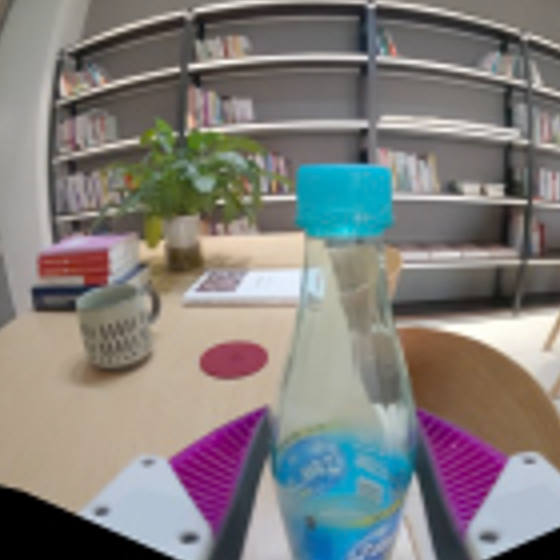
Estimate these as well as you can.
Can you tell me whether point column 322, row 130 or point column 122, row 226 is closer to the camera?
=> Closer: point column 322, row 130
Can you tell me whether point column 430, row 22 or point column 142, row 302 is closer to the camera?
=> Closer: point column 142, row 302
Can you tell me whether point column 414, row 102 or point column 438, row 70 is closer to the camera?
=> Closer: point column 438, row 70
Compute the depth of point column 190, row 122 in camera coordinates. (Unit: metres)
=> The depth is 1.89m.
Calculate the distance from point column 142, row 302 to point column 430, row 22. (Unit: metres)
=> Around 2.40m, point to point.
